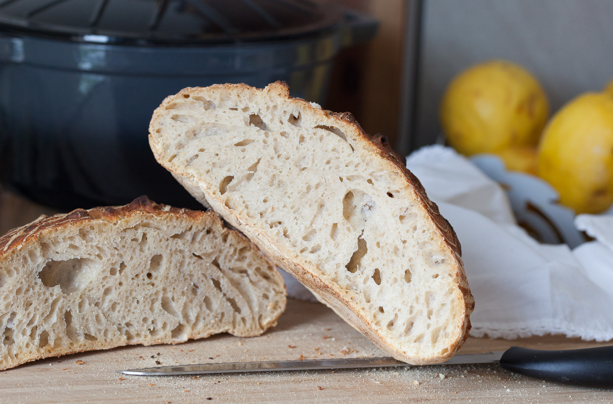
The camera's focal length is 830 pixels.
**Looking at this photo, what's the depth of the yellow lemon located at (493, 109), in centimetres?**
That's 64.6 centimetres.

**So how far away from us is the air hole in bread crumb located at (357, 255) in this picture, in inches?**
Approximately 16.2 inches.

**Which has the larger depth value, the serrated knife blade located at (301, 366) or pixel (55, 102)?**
Pixel (55, 102) is farther.

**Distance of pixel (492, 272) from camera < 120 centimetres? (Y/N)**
Y

